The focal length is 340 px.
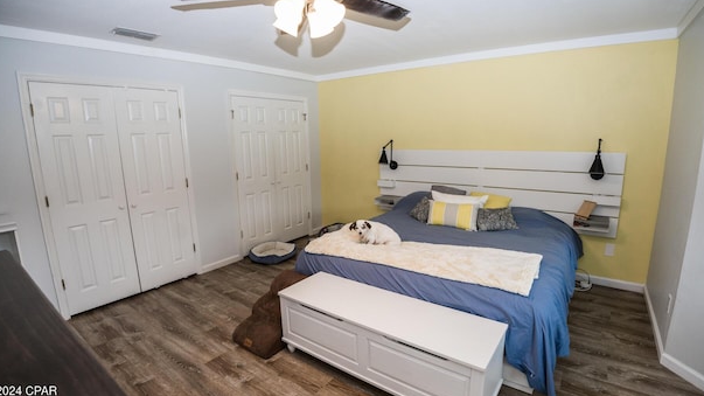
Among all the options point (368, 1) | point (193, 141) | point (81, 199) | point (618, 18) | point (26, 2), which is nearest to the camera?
point (368, 1)

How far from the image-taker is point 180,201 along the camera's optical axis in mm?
3653

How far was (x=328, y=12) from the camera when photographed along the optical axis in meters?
1.72

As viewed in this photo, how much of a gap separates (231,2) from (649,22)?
10.4 ft

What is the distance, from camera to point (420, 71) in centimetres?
405

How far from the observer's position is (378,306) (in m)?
2.14

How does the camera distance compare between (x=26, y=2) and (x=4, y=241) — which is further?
(x=4, y=241)

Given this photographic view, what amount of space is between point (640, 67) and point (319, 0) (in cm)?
298

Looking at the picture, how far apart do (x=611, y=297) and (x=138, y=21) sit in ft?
15.2

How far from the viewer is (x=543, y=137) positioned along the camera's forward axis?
134 inches

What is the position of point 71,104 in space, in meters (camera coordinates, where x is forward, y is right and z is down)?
(2.88, -2.35, -0.79)

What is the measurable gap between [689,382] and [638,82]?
239 centimetres

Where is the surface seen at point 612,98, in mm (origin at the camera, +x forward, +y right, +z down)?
(3064, 2405, -915)

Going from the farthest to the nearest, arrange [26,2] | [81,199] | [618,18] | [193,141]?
[193,141] > [81,199] > [618,18] > [26,2]

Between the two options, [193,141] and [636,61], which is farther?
[193,141]

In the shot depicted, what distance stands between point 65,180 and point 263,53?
213 cm

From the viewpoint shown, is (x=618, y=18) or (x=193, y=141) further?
(x=193, y=141)

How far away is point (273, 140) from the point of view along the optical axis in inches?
178

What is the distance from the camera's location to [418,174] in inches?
168

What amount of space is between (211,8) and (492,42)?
98.2 inches

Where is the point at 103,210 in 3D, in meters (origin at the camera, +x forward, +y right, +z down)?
(3.13, -2.27, 0.12)

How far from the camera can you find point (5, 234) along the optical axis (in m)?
2.82

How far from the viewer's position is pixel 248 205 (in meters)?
4.32
